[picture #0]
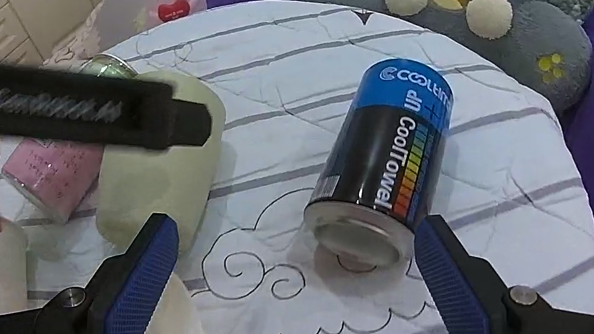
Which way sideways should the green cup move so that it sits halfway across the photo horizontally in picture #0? Right.
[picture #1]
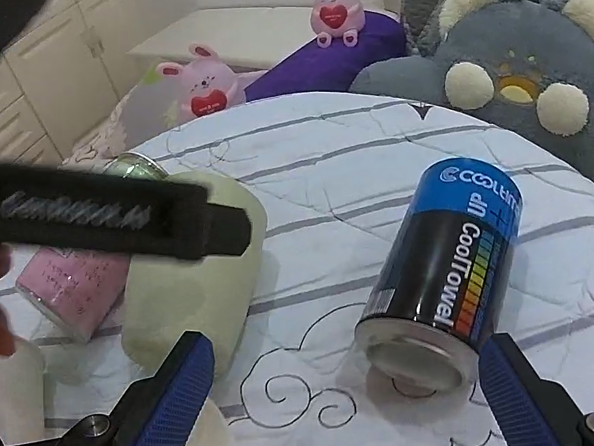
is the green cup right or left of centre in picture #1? Left.
